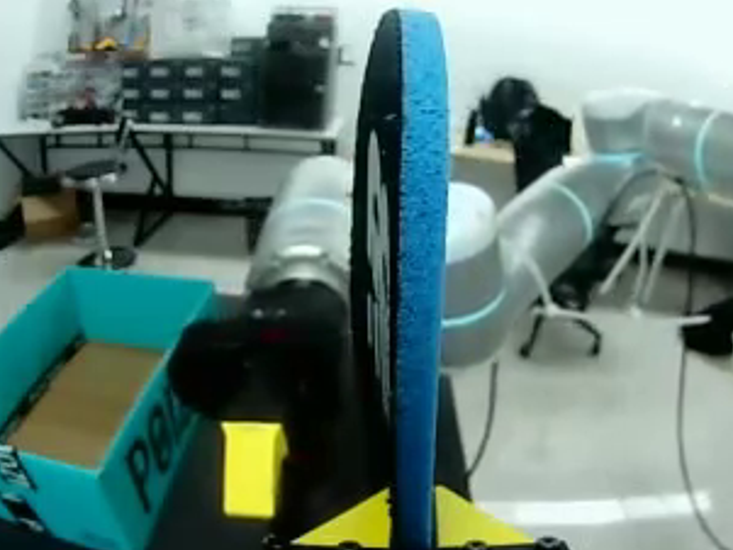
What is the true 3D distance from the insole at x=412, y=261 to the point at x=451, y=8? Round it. Around 318cm
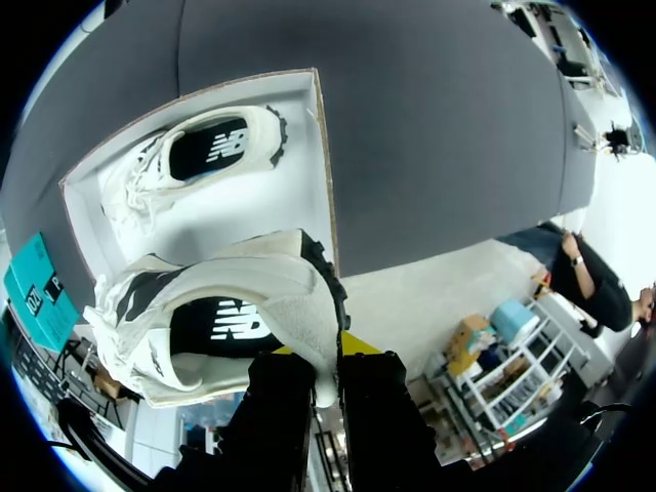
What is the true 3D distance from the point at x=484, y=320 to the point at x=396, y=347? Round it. Around 114cm
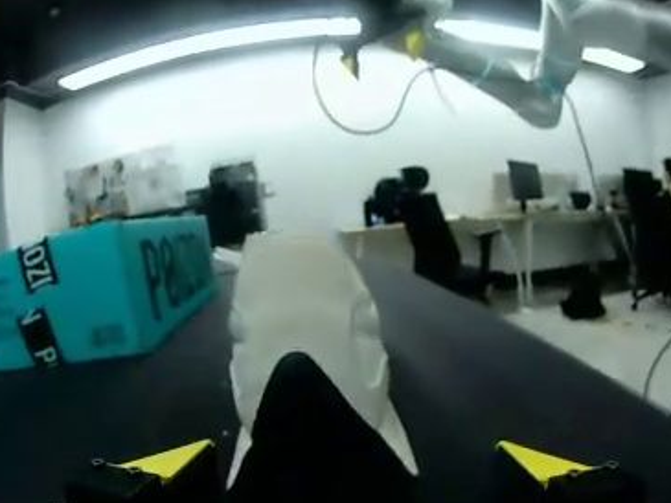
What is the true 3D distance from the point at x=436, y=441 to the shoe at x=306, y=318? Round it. Around 11cm
